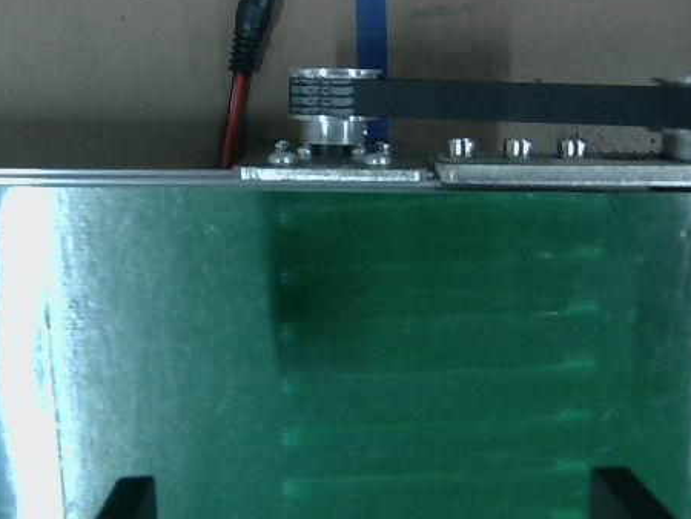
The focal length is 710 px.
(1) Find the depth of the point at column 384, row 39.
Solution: Its depth is about 9 inches.
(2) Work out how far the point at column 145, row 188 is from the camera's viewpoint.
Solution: Looks like 7 inches.
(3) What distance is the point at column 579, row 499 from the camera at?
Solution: That's 8 inches.
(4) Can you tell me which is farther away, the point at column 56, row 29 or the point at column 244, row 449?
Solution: The point at column 56, row 29, I'd say.
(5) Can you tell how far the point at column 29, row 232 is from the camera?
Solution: Roughly 7 inches from the viewpoint.
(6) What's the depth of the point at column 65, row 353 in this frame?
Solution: About 7 inches.
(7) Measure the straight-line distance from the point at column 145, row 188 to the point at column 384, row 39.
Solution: Looks like 4 inches.
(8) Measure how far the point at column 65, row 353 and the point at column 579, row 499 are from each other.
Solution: That's roughly 6 inches.
